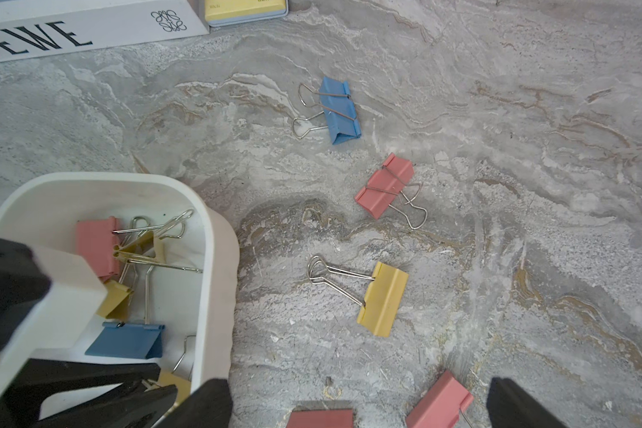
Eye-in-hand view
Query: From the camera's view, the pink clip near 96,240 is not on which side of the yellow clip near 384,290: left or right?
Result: right
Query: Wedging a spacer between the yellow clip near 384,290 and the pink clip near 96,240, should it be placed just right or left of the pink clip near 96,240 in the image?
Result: right
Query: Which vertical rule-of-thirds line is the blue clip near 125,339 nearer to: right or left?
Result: left
